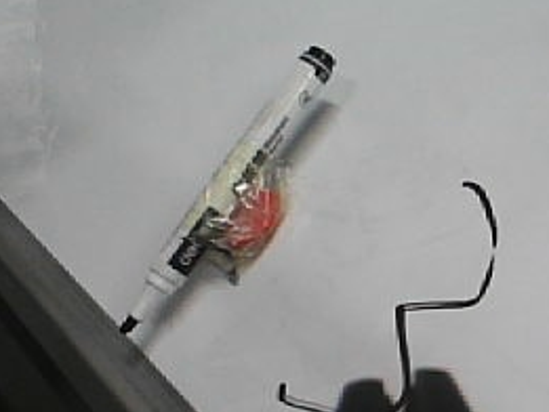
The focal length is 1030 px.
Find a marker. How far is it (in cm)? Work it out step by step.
Position in the image: (276, 120)
Opposite edges: (125, 331), (325, 53)
Size in pixels = sqrt((325 - 125)**2 + (331 - 53)**2) = 342 px
Actual size ~ 13.7 cm
Depth = focal length * actual size / size in pixels = 1030 * 13.7 / 342 = 41.3 cm
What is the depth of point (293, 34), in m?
0.487
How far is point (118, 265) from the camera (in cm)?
44.9
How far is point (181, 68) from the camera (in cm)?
51.4
